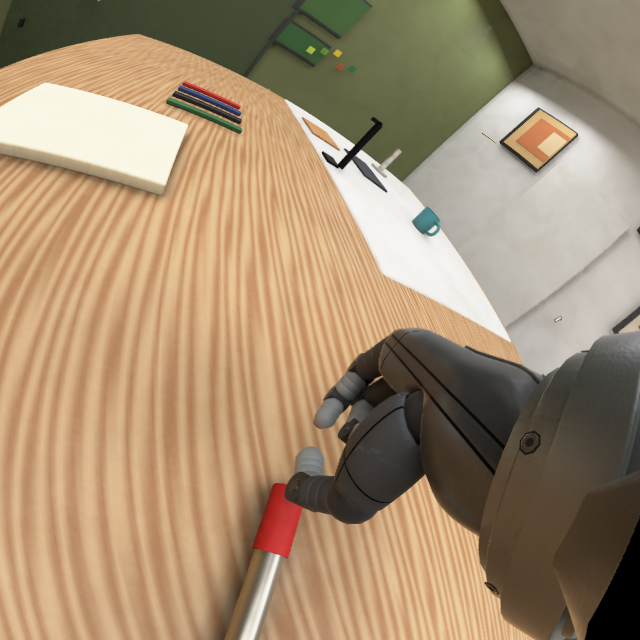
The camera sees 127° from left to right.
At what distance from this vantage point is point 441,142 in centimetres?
268.8

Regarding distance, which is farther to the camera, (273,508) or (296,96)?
(296,96)

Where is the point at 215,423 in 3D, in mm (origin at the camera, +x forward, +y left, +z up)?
(153, 61, -60)

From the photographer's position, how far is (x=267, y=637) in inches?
3.36

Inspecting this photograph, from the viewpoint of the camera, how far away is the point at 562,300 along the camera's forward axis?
1.658 meters

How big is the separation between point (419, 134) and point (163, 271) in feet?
10.910

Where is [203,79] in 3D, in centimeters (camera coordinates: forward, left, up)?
(54.2, 31.2, 64.3)

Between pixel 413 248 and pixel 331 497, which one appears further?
pixel 413 248

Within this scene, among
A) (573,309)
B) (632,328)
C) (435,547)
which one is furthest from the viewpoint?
(573,309)

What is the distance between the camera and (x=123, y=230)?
178mm

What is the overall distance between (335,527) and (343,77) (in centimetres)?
291.8

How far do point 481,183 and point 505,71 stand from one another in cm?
154.1

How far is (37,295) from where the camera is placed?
111mm

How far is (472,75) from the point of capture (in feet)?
6.414

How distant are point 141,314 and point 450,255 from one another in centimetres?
112.2

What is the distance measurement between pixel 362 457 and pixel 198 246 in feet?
0.696

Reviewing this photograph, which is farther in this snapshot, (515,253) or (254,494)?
(515,253)

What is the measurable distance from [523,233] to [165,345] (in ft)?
8.576

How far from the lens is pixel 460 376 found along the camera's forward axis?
2.51 inches

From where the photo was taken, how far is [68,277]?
0.431ft

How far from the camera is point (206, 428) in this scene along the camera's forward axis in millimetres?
148

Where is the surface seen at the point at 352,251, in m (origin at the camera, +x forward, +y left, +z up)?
(0.418, -0.048, 0.101)

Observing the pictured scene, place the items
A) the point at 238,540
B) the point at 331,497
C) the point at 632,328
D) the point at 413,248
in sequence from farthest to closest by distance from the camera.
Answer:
the point at 632,328 → the point at 413,248 → the point at 238,540 → the point at 331,497
